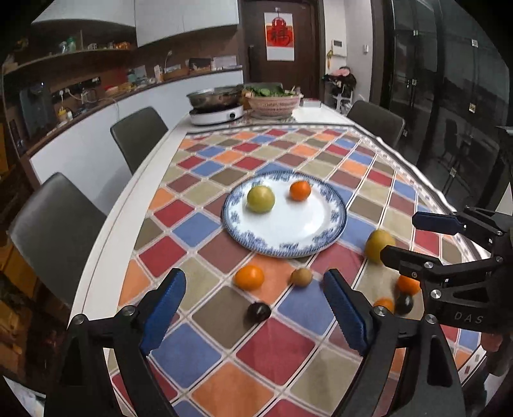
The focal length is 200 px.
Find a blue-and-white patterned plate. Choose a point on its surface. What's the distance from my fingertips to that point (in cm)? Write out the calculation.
Where the fingertips would meet: at (254, 269), depth ≈ 13.1 cm
Blue-and-white patterned plate: at (296, 229), depth ≈ 31.6 cm
Ahead = object depth - fingertip depth = 31.6 - 13.1 = 18.5 cm
Right of the fingertips ≈ 6.9 cm
Down from the fingertips ≈ -1.6 cm
Distance = √(ahead² + right² + down²) = √(18.5² + 6.9² + (-1.6)²) = 19.8 cm
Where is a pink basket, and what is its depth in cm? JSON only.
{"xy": [268, 106], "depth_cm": 71.3}
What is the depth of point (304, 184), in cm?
35.2
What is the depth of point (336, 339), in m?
0.188
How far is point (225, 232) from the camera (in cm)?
32.5
